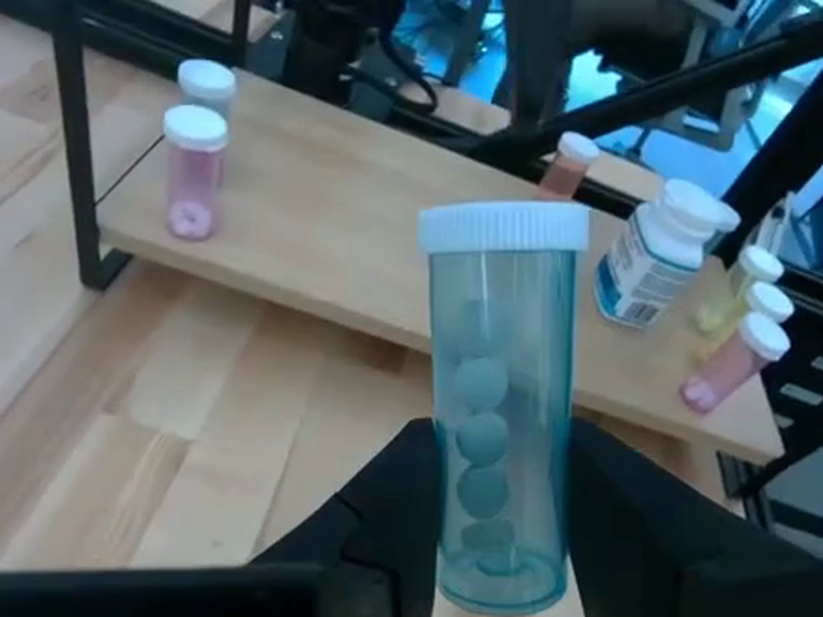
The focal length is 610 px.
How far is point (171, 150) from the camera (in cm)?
27.0
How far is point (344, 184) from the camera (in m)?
0.378
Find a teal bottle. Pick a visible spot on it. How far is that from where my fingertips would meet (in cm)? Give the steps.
Where the fingertips would meet: at (493, 449), depth ≈ 11.0 cm
Teal bottle: at (499, 406), depth ≈ 8.9 cm
Ahead = object depth - fingertip depth = 8.9 - 11.0 = -2.1 cm
Right of the fingertips ≈ -0.1 cm
Down from the fingertips ≈ -1.0 cm
Straight-line distance = √(ahead² + right² + down²) = √((-2.1)² + (-0.1)² + (-1.0)²) = 2.3 cm
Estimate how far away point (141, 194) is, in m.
0.311
